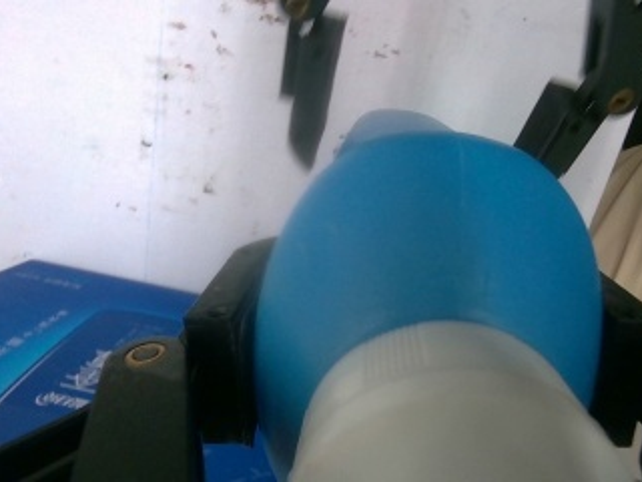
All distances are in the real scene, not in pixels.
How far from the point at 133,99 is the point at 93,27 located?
4.8 cm

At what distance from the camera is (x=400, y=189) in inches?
2.84

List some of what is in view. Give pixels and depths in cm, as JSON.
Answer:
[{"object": "blue shoulder", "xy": [434, 250], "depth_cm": 6.7}]

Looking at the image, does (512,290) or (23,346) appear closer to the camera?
(512,290)

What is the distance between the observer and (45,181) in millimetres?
322

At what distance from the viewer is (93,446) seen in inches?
2.22

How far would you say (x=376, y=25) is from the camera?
0.852 ft

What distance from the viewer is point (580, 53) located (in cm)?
24.7

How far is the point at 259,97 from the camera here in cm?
28.2

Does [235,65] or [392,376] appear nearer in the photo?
[392,376]

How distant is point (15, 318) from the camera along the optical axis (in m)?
0.268

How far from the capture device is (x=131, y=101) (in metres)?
0.295

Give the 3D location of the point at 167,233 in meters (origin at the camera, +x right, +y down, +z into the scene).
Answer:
(-0.109, -0.005, 0.320)

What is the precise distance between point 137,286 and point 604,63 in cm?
31.3

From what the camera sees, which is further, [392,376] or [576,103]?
[576,103]

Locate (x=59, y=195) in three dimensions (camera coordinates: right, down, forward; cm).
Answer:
(-18.6, -3.2, 32.4)

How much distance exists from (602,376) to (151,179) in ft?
0.973

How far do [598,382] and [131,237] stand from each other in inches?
12.38
